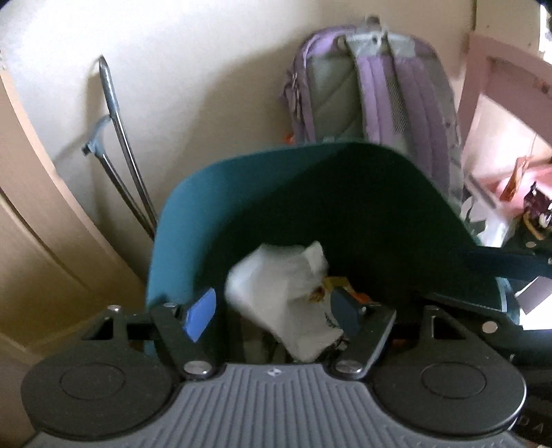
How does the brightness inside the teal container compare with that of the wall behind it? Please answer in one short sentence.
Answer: The inside of the container is much darker than the wall.
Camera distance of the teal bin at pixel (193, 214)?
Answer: 23.2 centimeters
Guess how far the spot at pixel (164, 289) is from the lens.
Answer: 16.6 centimeters
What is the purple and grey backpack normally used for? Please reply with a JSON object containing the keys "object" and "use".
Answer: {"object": "backpack", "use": "carrying belongings on the back"}
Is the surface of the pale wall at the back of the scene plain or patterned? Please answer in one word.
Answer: Plain
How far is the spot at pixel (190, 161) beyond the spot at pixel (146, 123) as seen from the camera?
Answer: 8.8 centimeters
